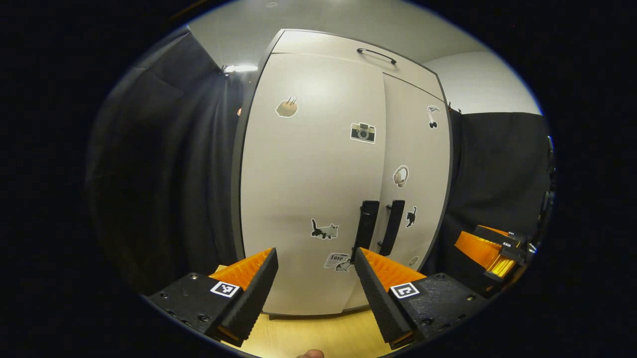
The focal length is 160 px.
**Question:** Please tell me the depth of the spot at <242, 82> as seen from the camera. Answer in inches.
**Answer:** 28.6 inches.

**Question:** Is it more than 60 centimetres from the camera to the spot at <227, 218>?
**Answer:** Yes.

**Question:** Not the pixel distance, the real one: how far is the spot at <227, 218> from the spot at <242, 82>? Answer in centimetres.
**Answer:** 92.5 centimetres.

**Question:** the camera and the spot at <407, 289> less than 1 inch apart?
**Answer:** No.

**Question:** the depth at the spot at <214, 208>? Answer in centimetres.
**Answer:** 69.6 centimetres.

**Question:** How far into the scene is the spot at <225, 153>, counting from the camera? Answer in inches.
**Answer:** 29.0 inches.

